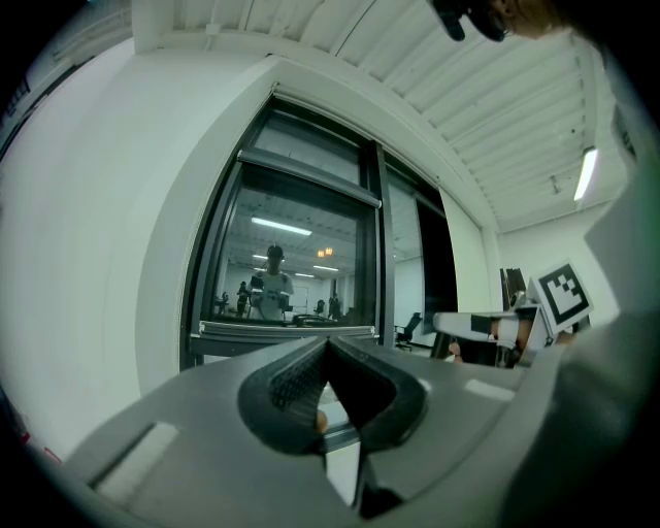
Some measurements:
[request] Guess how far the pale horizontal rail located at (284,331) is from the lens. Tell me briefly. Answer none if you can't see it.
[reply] Close to 0.54 meters.
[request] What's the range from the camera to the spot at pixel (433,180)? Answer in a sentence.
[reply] The spot at pixel (433,180) sits about 1.27 meters away.
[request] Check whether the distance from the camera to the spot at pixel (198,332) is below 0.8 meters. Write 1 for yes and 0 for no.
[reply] 1
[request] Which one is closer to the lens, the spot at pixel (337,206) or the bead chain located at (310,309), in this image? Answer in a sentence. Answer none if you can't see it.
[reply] none
